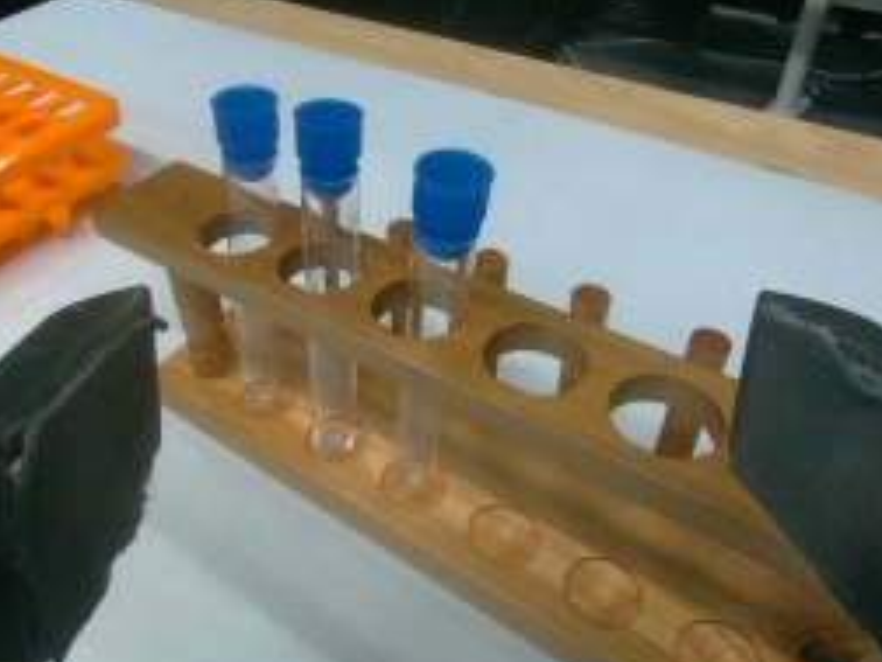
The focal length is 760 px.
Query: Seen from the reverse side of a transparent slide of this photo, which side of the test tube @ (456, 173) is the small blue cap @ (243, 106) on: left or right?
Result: Right.
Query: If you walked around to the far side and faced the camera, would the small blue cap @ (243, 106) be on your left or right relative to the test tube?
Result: Right.
